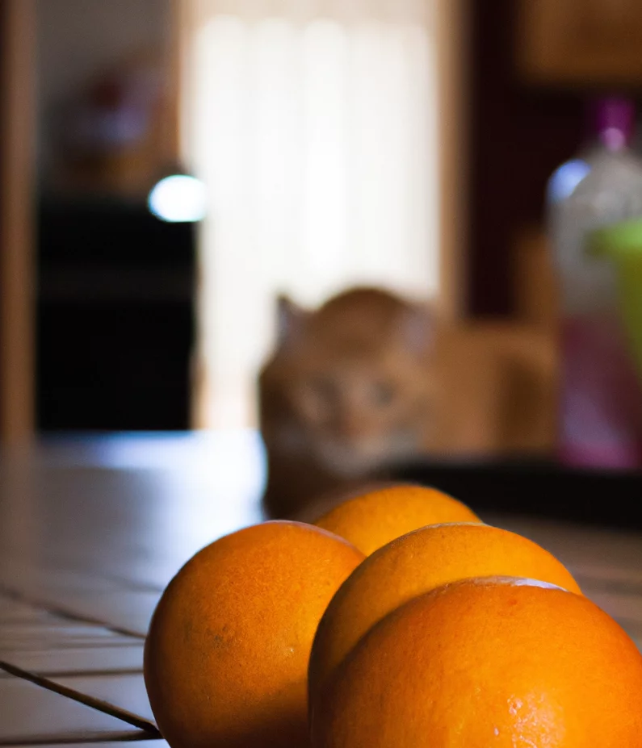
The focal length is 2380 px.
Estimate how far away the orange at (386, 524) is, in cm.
71.9
